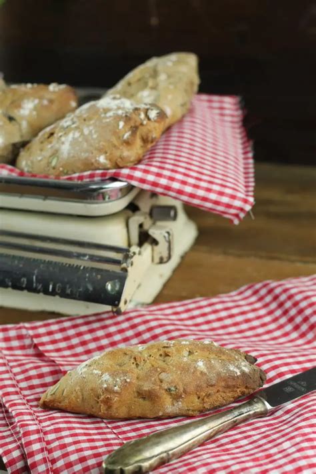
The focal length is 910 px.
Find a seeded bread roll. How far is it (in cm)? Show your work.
Pixel: (155, 381)
Edges: (41, 397), (261, 371)
Size in the image = sqrt((261 - 41)**2 + (397 - 371)**2) = 222 px
Physical size ~ 15.5 cm
Distance from the camera = focal length * physical size / size in the image = 910 * 15.5 / 222 = 63.5 cm
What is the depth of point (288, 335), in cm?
75.4
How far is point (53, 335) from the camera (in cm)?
75.6
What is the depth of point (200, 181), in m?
0.802
